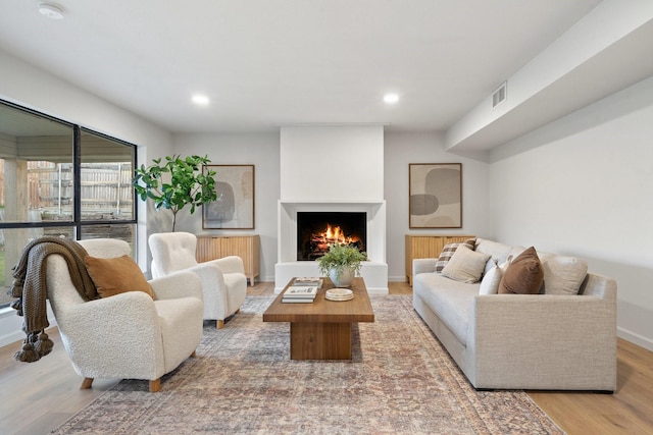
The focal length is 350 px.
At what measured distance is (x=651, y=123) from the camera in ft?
8.95

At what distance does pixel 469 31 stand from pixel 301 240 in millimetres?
3623

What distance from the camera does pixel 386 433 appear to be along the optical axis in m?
1.68

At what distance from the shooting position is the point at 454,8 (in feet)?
7.39

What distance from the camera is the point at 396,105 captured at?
423cm

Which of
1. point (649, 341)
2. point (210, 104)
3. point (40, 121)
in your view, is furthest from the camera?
point (210, 104)

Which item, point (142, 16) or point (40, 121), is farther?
point (40, 121)

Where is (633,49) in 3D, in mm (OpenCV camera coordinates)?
(1935, -1062, 2213)

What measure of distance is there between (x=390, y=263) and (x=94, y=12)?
470 cm

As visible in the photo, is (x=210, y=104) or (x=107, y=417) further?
(x=210, y=104)

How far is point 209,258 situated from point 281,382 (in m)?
3.38

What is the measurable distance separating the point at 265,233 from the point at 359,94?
2799 mm

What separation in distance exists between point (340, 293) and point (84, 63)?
2980 millimetres

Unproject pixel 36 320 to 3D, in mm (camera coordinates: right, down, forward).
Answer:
(-1558, 553, 1882)

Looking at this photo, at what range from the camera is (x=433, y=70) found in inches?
127

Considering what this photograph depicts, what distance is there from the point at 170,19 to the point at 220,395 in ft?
8.05

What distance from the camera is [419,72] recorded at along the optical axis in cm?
327

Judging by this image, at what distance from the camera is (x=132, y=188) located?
4887 millimetres

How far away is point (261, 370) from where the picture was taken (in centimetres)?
238

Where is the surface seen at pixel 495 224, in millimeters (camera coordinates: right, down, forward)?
(2596, 110, 5391)

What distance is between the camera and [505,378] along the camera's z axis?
2064 millimetres

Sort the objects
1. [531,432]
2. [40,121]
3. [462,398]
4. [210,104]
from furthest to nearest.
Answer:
[210,104] → [40,121] → [462,398] → [531,432]

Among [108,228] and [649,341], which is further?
[108,228]
